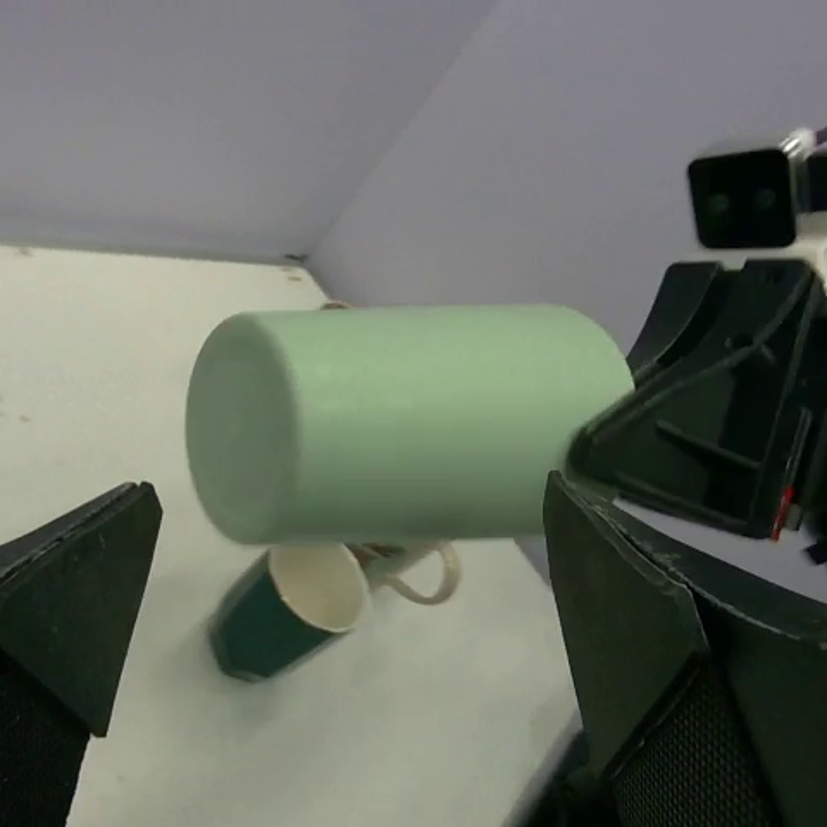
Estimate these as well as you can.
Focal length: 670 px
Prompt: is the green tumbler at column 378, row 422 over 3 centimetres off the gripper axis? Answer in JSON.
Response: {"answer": false}

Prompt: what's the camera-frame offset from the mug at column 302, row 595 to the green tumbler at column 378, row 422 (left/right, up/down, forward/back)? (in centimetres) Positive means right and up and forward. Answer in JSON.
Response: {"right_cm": 5.3, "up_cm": 12.0, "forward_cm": -26.9}

